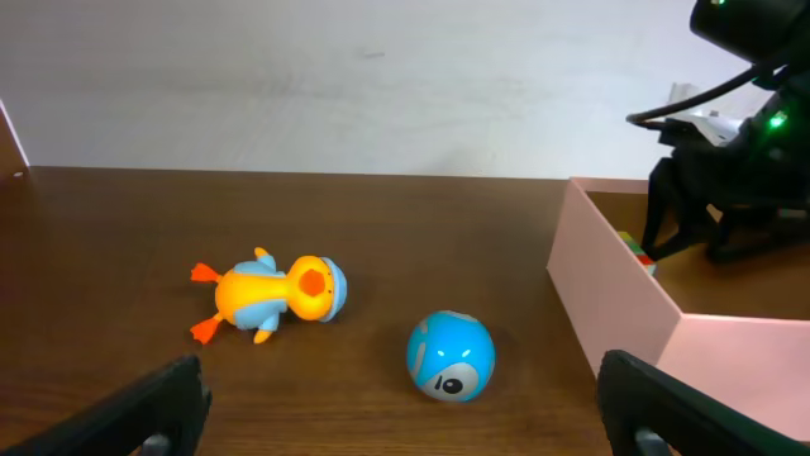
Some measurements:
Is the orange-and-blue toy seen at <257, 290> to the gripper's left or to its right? left
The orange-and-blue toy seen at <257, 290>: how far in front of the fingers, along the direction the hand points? 188 mm
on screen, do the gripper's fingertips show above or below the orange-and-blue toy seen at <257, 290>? below
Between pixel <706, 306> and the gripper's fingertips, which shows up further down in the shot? the gripper's fingertips
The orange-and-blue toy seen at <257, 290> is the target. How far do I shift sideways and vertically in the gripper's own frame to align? 113 mm to the left, 107 mm down
